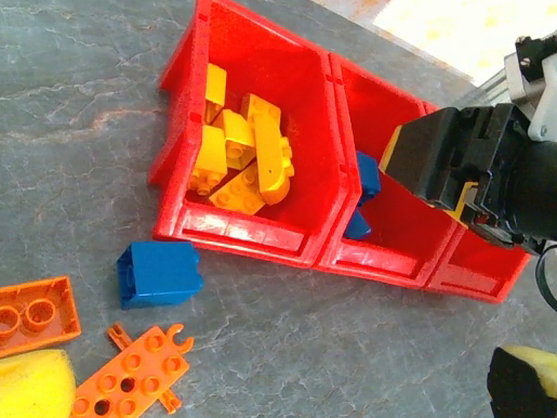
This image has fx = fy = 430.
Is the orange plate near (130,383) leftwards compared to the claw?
Yes.
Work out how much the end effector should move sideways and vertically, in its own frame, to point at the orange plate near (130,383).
Left by 79 millimeters, down by 110 millimeters.
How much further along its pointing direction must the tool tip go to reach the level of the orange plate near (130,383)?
94 millimeters.
